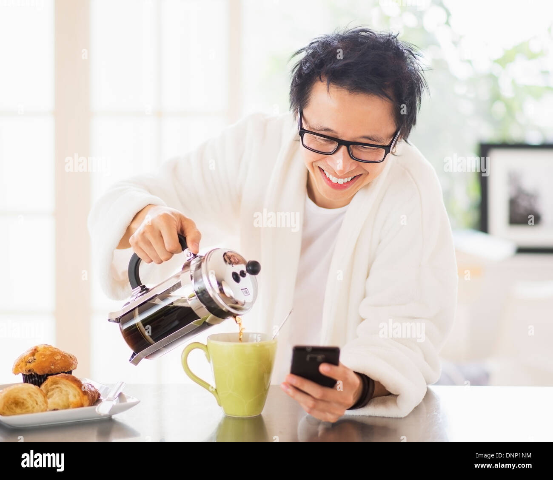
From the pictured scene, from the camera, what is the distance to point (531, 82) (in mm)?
4180

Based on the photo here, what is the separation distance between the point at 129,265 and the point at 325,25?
9.30ft

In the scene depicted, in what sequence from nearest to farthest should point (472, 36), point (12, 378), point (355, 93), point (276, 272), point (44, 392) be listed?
point (44, 392), point (355, 93), point (276, 272), point (12, 378), point (472, 36)

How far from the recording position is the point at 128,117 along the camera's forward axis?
2773 millimetres

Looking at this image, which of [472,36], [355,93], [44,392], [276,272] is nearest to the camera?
[44,392]

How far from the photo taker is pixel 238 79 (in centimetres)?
279

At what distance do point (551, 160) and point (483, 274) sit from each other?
100 centimetres

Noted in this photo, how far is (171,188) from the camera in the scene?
4.83 feet

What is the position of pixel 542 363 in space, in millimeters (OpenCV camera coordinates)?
(1557, 723, 3316)

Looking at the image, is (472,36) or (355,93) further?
(472,36)

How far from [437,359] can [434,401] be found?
0.10m

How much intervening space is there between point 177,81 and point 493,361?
8.37 ft

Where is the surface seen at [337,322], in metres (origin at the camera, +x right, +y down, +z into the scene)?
(0.15, 0.21, 1.41)

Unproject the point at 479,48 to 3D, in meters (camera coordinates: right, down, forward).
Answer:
(1.46, -1.38, 4.07)

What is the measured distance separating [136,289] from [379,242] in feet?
2.11

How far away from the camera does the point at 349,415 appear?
1019 mm

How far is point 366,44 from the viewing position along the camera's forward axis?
1216mm

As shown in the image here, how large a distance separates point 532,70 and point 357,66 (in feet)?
11.7

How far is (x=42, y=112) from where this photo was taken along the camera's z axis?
2744 mm

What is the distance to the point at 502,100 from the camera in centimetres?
421

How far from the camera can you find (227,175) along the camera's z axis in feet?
5.00

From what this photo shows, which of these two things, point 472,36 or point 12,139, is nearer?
point 12,139

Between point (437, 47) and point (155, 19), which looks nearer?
point (155, 19)
